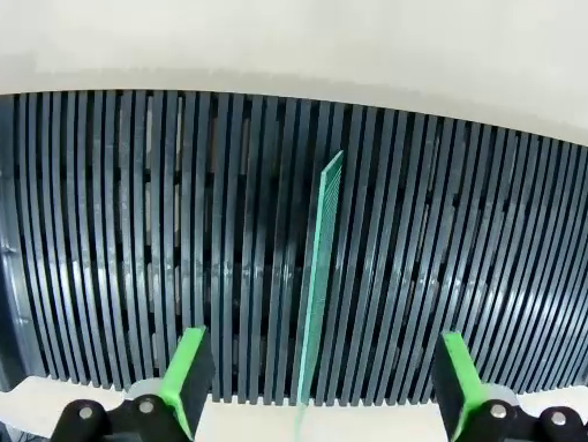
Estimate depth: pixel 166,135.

18.9 centimetres

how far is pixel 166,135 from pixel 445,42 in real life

15.6 centimetres

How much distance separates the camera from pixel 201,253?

20.7 centimetres

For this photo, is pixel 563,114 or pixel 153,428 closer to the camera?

pixel 153,428

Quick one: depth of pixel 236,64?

20.3 centimetres

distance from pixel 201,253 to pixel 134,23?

12.8 centimetres

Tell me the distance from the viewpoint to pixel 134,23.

19.3 centimetres

